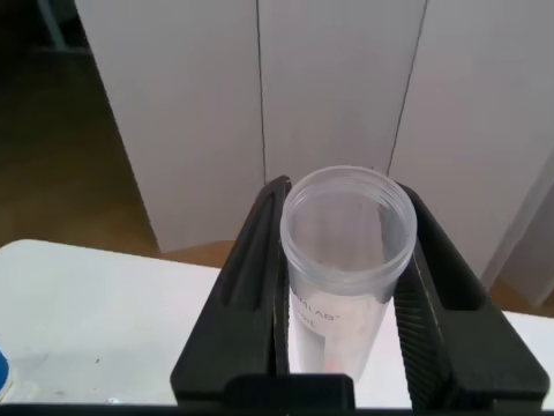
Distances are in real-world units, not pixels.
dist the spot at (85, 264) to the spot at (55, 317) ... 6.8 centimeters
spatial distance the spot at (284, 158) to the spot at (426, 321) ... 111.3 centimeters
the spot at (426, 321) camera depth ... 7.7 centimeters
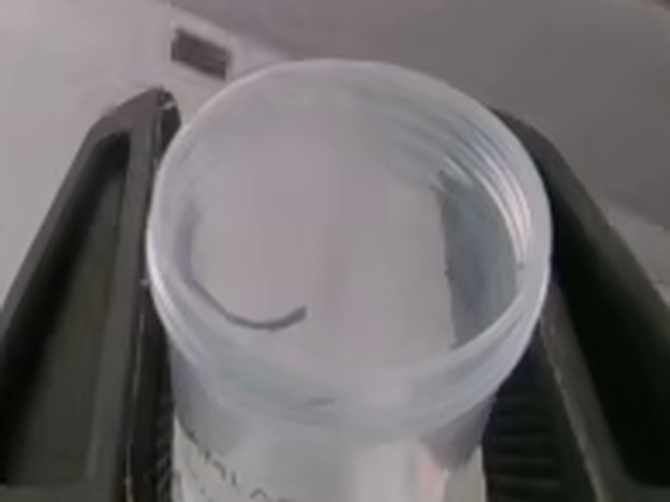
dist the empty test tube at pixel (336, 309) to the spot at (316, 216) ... 1.0 centimeters
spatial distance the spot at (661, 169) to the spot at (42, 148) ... 62.9 centimeters
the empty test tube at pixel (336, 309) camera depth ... 11.1 centimeters
